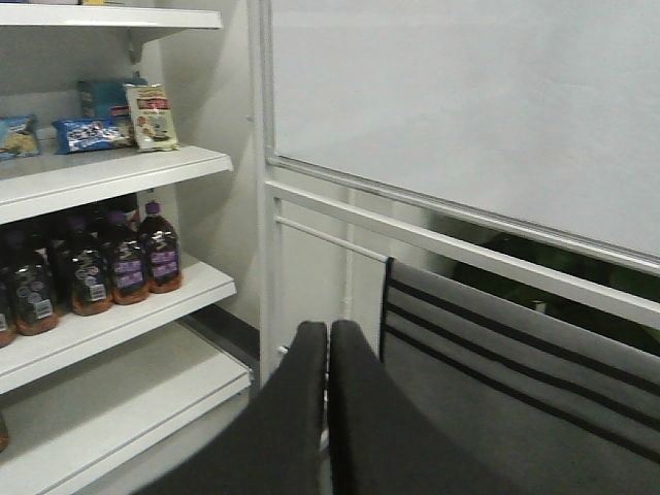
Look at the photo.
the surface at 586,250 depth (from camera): 20.5 inches
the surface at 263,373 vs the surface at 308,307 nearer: The surface at 263,373
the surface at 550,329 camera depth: 22.4 inches
